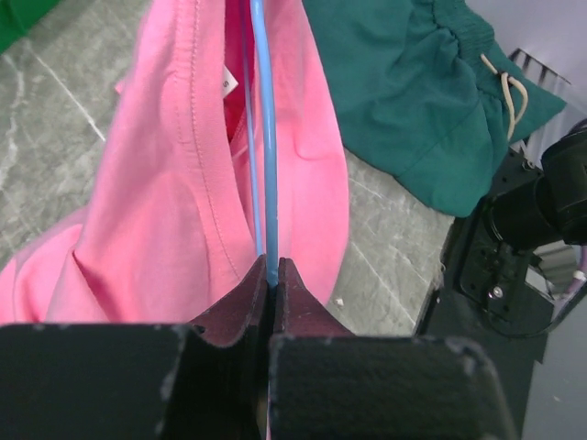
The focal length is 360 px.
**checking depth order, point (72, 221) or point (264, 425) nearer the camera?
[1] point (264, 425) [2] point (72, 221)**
1

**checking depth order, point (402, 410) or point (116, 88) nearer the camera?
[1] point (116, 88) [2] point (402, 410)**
2

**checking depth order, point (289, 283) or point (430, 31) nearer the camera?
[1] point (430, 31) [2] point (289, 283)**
2

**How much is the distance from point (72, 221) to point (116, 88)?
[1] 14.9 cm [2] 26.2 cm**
1

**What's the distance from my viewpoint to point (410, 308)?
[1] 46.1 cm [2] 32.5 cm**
2

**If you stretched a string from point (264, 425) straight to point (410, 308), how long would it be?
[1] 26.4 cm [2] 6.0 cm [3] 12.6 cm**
1

